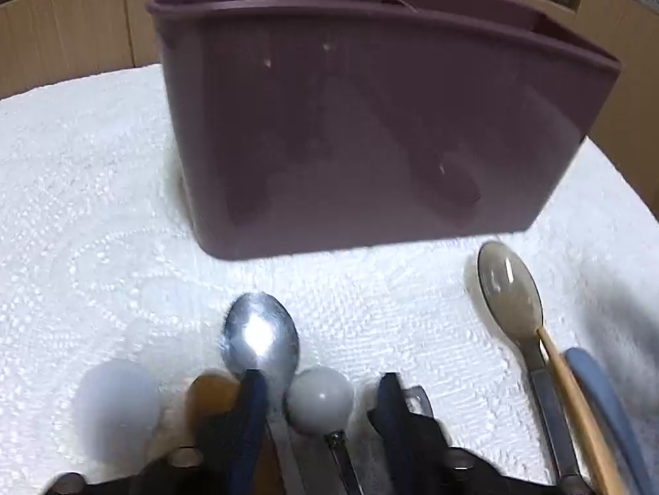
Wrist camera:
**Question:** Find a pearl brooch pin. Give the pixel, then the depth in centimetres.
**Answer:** not visible

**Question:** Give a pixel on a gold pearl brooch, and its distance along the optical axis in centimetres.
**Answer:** can't see any gold pearl brooch

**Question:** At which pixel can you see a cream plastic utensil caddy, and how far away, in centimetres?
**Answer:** cream plastic utensil caddy not found

